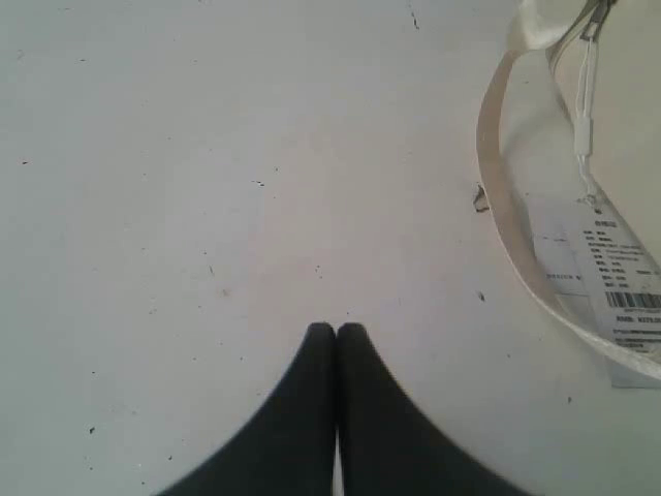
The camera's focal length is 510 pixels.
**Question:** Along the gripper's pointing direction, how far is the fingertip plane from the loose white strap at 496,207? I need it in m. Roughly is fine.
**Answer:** 0.17

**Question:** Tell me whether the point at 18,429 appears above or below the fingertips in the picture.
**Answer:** below

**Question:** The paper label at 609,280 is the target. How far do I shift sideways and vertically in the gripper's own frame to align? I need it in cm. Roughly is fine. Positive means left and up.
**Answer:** -14, -5

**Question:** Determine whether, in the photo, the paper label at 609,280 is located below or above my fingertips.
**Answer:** above

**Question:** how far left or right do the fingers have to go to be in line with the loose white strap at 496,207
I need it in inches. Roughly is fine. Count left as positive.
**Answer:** -4

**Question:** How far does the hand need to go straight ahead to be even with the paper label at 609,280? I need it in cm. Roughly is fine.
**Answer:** 13

